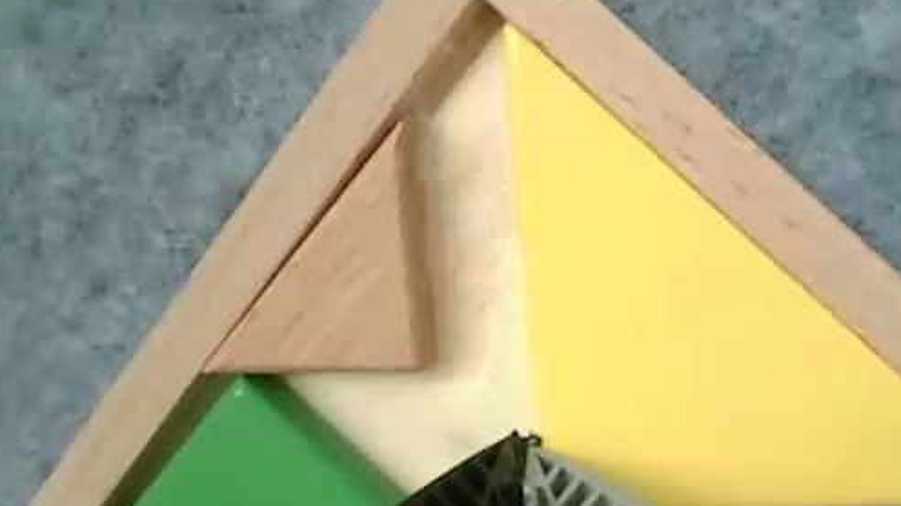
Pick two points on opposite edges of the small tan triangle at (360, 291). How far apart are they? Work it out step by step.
True span ≈ 2.5 cm
Edge pixels: (300, 243), (432, 349)
Span in the image = √((432 - 300)² + (349 - 243)²) = 169 px
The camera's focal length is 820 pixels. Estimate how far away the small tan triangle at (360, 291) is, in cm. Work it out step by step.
Distance = focal length × true span / span in the image = 820 × 2.5 / 169 = 12.1 cm
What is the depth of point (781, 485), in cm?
12.0
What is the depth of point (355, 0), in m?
0.119
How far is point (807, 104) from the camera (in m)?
0.115
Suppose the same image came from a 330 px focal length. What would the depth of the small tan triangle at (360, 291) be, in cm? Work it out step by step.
Distance = focal length × true span / span in the image = 330 × 2.5 / 169 = 4.9 cm
